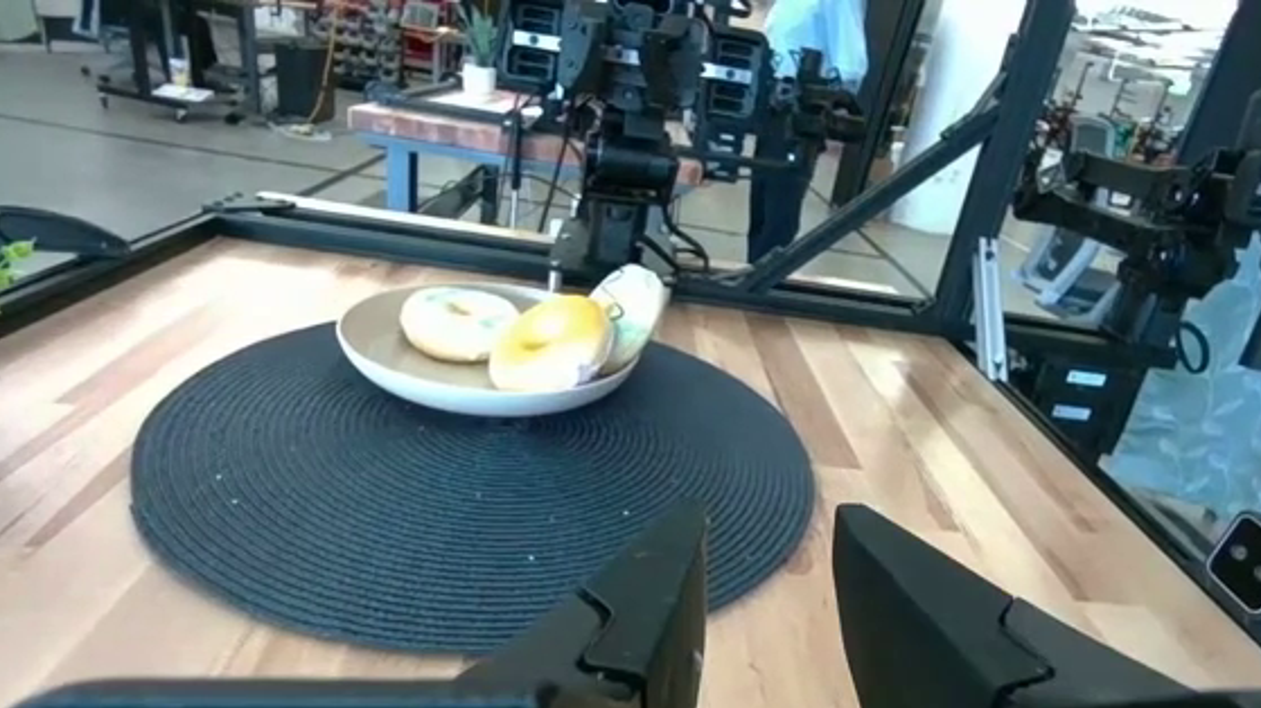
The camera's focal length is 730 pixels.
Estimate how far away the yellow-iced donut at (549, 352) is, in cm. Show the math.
Real size ≈ 7.8 cm
Edges: (497, 343), (610, 343)
Size in the image = 610 - 497 = 113 px
Distance from the camera = focal length × real size / size in the image = 730 × 7.8 / 113 = 50.4 cm
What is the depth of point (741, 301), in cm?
82.4
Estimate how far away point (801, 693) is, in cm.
31.9
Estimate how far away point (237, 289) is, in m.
0.617
